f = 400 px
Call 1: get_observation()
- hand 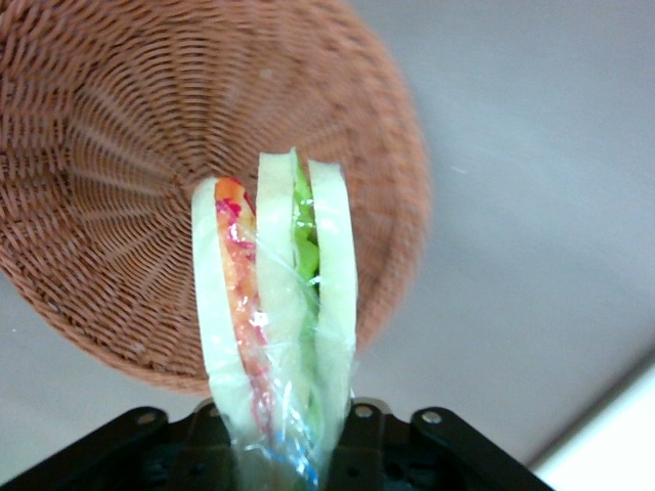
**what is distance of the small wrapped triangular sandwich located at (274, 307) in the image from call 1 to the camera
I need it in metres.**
About 0.110 m.

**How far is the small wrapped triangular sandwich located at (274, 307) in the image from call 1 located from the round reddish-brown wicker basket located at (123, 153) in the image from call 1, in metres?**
About 0.228 m.

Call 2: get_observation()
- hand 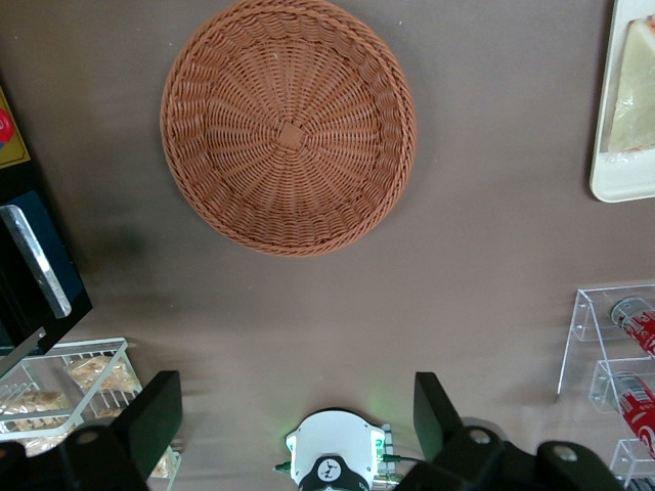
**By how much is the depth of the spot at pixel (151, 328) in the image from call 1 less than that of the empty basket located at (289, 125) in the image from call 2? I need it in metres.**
0.171 m.

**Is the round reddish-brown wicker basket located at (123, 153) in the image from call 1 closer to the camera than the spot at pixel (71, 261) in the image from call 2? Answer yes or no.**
Yes.

